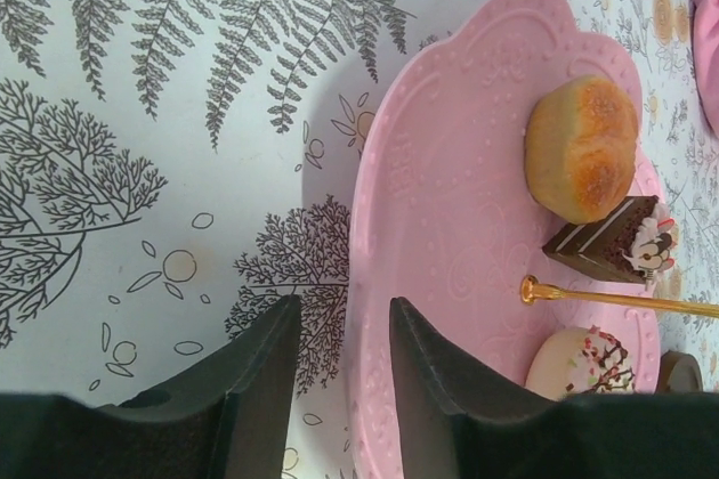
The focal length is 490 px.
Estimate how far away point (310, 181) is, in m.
0.158
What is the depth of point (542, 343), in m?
0.242
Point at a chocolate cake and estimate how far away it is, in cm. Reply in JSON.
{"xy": [614, 249], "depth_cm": 21.8}
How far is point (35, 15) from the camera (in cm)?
10.8
